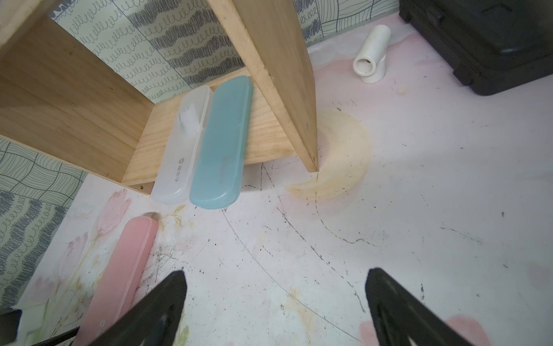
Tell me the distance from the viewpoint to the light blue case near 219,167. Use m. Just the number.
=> 0.265
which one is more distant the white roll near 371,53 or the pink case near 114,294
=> pink case
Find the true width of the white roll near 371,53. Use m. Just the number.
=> 0.035
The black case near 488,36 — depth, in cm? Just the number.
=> 20.5
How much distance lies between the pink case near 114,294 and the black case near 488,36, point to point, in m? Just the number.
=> 0.615
